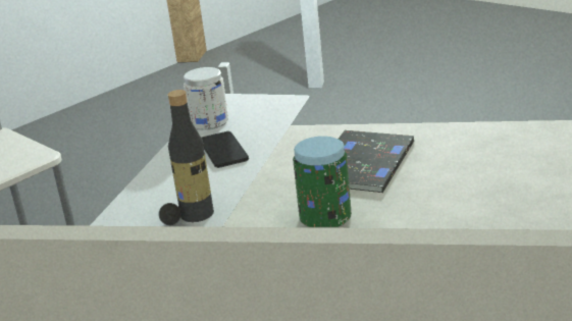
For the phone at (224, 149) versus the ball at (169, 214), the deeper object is the phone.
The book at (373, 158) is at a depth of 155 centimeters.
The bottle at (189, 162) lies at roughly 138 centimeters from the camera.
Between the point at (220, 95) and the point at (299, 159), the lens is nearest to the point at (299, 159).
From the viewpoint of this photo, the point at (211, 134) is 175 centimeters away.
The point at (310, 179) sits 132 centimeters from the camera.
